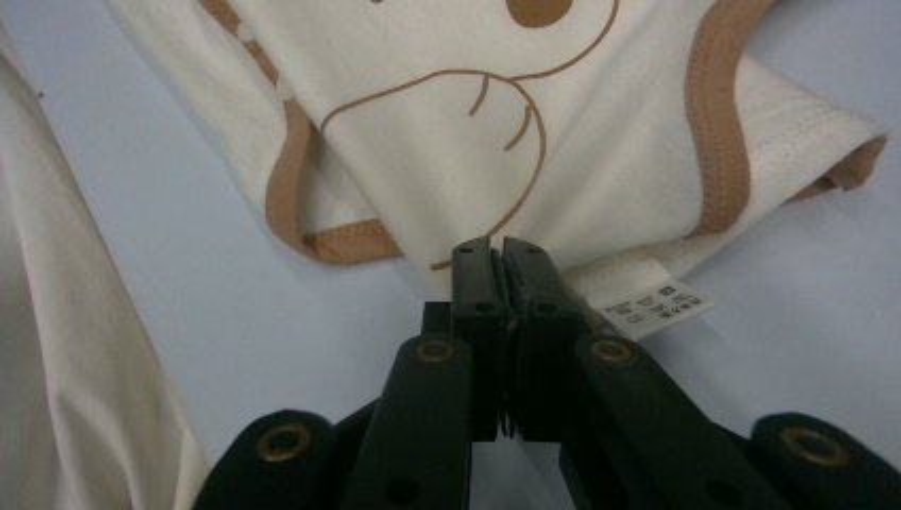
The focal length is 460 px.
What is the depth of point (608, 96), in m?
0.12
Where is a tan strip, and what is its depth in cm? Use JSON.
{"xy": [715, 90], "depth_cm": 11.5}
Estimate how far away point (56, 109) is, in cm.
14.3
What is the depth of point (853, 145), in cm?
10.6
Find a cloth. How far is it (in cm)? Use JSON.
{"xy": [568, 124], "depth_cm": 12.3}
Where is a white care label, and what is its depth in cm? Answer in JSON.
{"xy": [640, 313], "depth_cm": 8.2}
